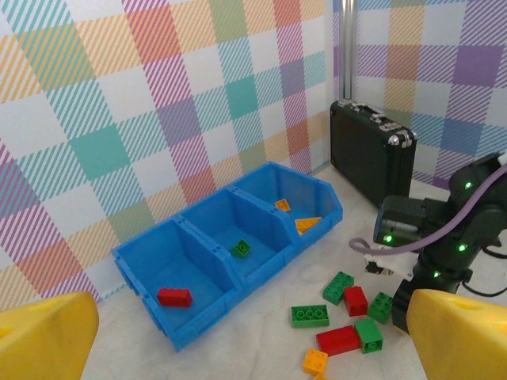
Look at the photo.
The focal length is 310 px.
[request] If a gripper can open just wide enough to grasp the green brick at (314, 316), can it open wide enough to grasp the blue plastic three-part bin at (184, 252)?
[reply] no
[request] In a smallest-to-largest lineup, would putting the green brick at (314, 316) after the blue plastic three-part bin at (184, 252) be a mistake?
[reply] yes
